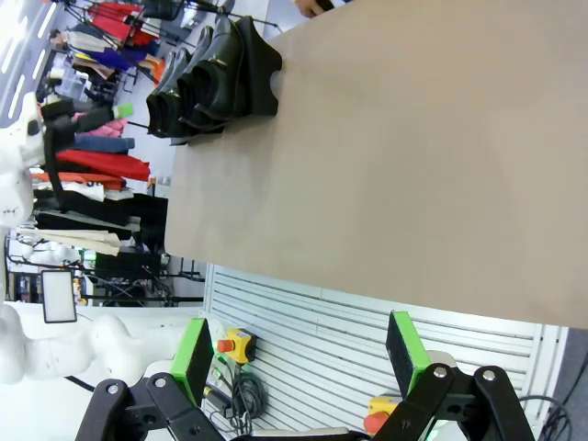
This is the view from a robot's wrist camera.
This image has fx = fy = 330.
Operator: The stand located at 262,77 — depth?
Robot: 697 mm, roughly.
Operator: quick q: the surface at 352,265 farther from cam than the surface at 282,255? Answer yes or no.
Robot: No.
Operator: What depth does the camera see the surface at 46,61 at?
Robot: The camera is 4229 mm from the surface at 46,61.
Operator: At what distance from the camera does the surface at 412,145 appear?
Robot: Approximately 491 mm.
Operator: Give the depth of the surface at 179,27 relative to the camera.
Robot: It's about 3414 mm away.
Operator: i need the depth for the surface at 191,209
Robot: Roughly 971 mm.
